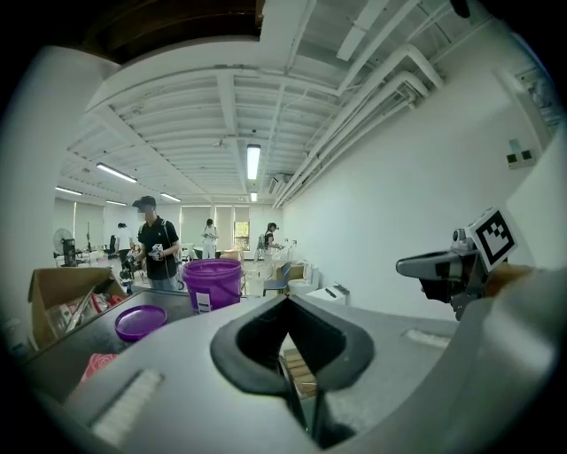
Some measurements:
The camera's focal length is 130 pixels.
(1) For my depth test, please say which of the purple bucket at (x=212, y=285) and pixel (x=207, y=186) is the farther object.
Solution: Pixel (x=207, y=186)
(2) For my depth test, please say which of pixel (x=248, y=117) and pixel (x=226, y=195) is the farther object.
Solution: Pixel (x=226, y=195)
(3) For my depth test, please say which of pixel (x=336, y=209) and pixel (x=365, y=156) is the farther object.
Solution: Pixel (x=336, y=209)
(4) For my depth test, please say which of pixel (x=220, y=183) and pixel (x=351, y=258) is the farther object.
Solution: Pixel (x=220, y=183)
